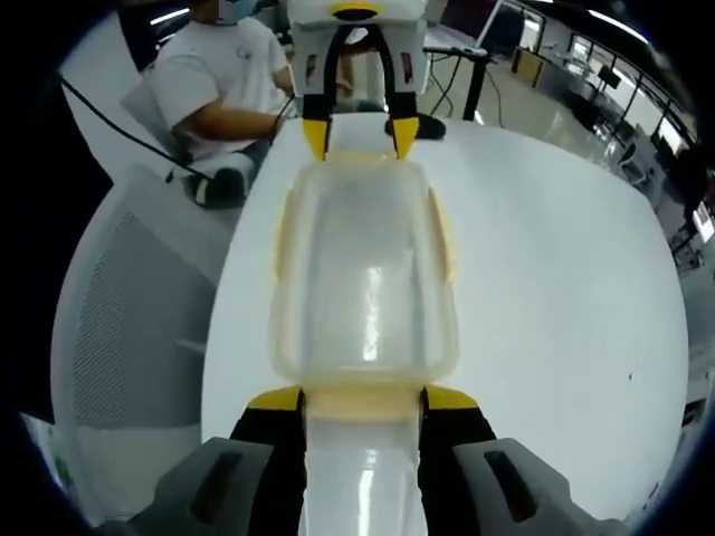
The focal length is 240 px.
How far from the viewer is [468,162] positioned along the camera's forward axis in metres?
0.31

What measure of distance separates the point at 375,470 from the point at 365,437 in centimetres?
3.7

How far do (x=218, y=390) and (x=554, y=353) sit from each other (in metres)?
0.37

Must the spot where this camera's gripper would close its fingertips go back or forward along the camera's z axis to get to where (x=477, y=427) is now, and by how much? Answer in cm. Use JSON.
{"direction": "back", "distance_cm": 6.2}

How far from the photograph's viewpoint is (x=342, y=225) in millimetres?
200

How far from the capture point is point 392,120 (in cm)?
15.4

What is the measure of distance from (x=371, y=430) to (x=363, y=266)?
0.477 ft

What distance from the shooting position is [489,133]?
34.8cm

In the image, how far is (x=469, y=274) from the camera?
233 mm

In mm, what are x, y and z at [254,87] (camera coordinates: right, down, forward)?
(-314, -553, 481)

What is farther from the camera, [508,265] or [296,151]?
[296,151]

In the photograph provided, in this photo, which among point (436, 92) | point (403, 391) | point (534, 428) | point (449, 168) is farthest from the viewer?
point (436, 92)

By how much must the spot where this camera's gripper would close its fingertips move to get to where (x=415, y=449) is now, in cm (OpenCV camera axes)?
(3.7, 10.2, 3.9)

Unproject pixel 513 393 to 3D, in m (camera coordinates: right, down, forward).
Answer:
(0.152, 0.118, 0.178)

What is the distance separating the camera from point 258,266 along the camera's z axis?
0.25m

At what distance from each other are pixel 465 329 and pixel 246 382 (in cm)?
22.2

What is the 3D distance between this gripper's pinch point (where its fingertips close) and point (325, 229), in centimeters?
12.5

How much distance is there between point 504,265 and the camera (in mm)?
235

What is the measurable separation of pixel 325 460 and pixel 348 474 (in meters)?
0.03

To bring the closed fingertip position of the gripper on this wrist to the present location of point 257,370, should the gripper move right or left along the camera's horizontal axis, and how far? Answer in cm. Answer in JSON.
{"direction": "left", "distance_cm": 11.2}

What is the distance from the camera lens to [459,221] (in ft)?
0.86

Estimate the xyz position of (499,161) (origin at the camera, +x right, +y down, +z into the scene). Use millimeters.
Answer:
(231, -188, 311)

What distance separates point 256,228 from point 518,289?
0.32m

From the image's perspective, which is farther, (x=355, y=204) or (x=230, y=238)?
(x=230, y=238)

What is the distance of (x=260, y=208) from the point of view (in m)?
0.29

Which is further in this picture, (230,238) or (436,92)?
(436,92)

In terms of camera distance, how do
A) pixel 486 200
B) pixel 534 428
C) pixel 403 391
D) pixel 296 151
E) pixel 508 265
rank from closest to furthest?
pixel 403 391, pixel 534 428, pixel 508 265, pixel 486 200, pixel 296 151
